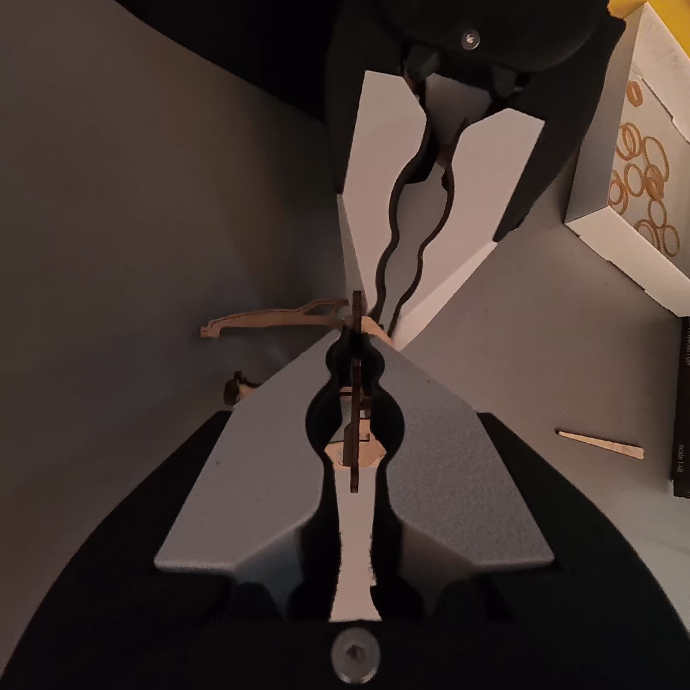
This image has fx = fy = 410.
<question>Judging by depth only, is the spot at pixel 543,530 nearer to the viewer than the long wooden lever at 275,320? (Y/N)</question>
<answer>Y.</answer>
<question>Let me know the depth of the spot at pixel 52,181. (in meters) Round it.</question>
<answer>It's roughly 0.17 m from the lens.</answer>
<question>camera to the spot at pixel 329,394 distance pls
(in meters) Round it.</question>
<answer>It's about 0.10 m away.</answer>
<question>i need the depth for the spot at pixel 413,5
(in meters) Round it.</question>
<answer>Looks like 0.14 m.</answer>
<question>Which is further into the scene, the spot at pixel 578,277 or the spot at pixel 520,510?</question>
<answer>Probably the spot at pixel 578,277.</answer>
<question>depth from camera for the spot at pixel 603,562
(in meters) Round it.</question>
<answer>Estimated at 0.06 m.</answer>
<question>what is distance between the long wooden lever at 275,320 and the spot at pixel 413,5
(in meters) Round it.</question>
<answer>Roughly 0.12 m in a straight line.</answer>
